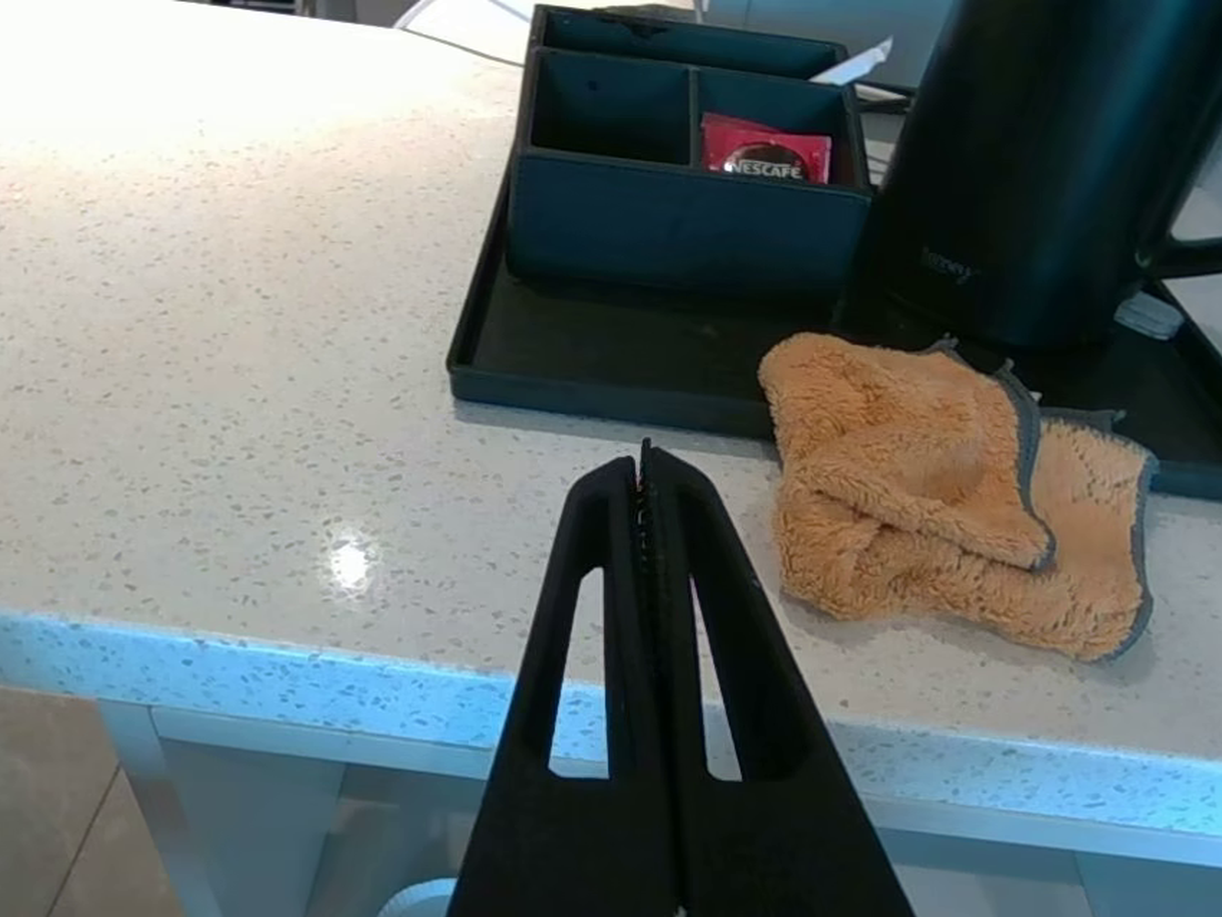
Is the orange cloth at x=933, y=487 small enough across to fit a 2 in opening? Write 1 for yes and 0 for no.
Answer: 0
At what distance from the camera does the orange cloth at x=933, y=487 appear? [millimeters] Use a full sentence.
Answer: Along the camera's viewing axis, the orange cloth at x=933, y=487 is 285 mm out.
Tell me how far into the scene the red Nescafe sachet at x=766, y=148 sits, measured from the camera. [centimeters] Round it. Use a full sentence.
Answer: In camera coordinates, the red Nescafe sachet at x=766, y=148 has a depth of 44 cm.
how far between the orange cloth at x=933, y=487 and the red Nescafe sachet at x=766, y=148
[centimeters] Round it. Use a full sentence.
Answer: The distance of the orange cloth at x=933, y=487 from the red Nescafe sachet at x=766, y=148 is about 23 cm.
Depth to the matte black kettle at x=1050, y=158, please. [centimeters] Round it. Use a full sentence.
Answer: In this image, the depth of the matte black kettle at x=1050, y=158 is roughly 37 cm.
